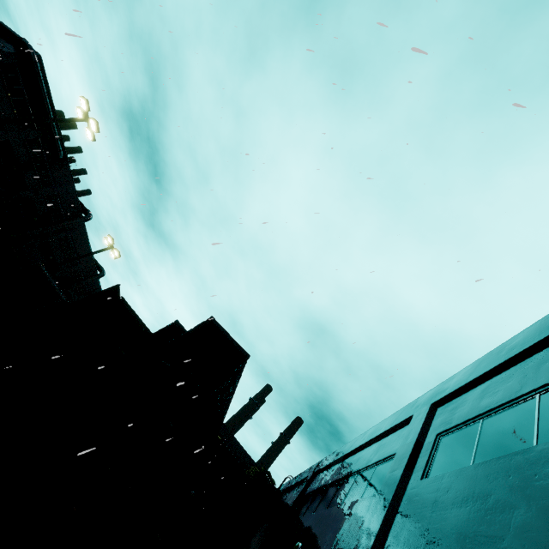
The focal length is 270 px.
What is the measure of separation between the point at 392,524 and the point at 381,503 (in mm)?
666

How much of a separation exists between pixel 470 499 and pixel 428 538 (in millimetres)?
1105

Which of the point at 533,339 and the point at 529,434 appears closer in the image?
the point at 529,434

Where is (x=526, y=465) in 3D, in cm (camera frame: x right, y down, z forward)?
(410, 311, 447)

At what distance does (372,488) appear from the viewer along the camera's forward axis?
8969 mm

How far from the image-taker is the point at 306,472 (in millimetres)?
18188

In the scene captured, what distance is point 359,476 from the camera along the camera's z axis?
1070 centimetres

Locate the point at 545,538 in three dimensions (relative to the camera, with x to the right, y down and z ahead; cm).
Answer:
(341, 331, 345)

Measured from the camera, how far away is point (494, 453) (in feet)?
18.0

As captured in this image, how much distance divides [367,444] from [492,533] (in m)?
8.61

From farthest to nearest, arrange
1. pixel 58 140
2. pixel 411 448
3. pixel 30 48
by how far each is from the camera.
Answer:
pixel 58 140, pixel 30 48, pixel 411 448

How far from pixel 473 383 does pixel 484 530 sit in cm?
429

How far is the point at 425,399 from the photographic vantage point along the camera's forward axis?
967 centimetres

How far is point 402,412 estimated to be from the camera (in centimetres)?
1068

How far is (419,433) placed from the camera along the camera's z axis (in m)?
8.11

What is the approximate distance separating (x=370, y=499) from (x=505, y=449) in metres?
4.75

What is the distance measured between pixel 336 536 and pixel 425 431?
420 cm

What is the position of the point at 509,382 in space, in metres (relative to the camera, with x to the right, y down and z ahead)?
(5.60, 2.57, 6.55)

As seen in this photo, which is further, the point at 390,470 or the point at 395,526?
the point at 390,470

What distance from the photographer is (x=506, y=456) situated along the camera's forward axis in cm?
495

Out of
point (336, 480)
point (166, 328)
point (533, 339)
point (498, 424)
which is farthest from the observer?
point (166, 328)

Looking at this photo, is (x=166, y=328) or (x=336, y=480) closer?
(x=336, y=480)

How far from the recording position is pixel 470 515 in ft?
15.4
